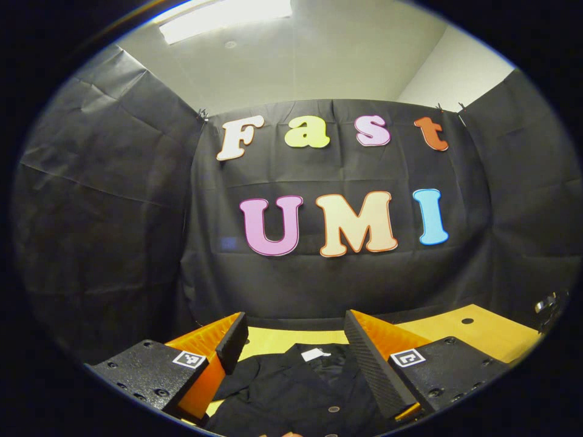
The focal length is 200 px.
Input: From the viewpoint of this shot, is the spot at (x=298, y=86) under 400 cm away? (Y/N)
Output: Y.
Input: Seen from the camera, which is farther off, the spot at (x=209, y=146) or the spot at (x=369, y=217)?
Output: spot at (x=209, y=146)
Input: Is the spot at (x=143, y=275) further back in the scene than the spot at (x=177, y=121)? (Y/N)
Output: N.
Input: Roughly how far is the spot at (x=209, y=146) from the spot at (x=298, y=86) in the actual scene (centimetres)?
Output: 171.1
